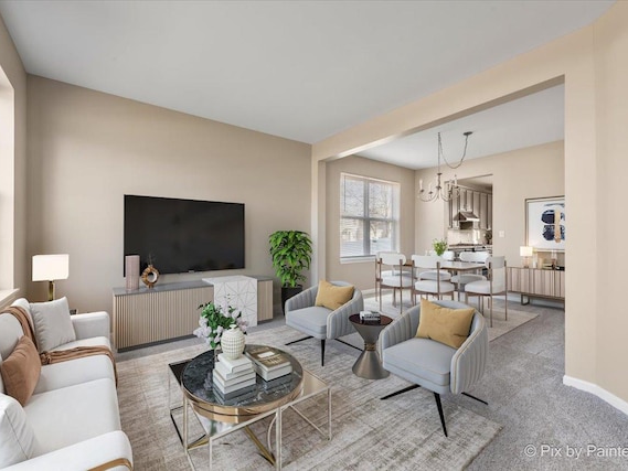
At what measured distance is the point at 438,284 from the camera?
4.71 m

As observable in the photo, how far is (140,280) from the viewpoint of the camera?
144 inches

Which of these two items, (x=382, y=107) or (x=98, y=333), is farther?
(x=382, y=107)

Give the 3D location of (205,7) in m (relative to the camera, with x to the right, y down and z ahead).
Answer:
(-0.83, -1.75, 2.23)

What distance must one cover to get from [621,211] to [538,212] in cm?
381

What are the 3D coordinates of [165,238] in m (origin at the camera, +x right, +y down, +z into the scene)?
(-1.97, 0.04, 3.81)

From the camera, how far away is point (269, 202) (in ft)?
16.4

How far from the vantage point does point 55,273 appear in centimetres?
266

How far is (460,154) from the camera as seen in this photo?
20.7 ft

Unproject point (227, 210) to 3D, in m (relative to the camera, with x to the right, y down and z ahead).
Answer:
(-1.31, -0.38, 4.42)

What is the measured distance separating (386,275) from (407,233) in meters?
2.16

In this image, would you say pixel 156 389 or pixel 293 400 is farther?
pixel 156 389

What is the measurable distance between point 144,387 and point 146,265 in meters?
1.64

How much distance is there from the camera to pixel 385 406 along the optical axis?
2298 mm

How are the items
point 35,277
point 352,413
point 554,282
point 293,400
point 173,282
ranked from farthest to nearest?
1. point 554,282
2. point 173,282
3. point 35,277
4. point 352,413
5. point 293,400

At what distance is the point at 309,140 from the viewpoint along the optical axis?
5373 mm

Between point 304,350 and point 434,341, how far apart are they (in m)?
1.50

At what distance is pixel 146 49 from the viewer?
2.68 meters

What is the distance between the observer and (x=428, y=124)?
375 centimetres

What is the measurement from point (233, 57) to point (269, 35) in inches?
19.5

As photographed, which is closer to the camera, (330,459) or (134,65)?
(330,459)

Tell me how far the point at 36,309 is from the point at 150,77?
253 centimetres

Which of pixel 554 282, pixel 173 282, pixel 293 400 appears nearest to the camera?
pixel 293 400
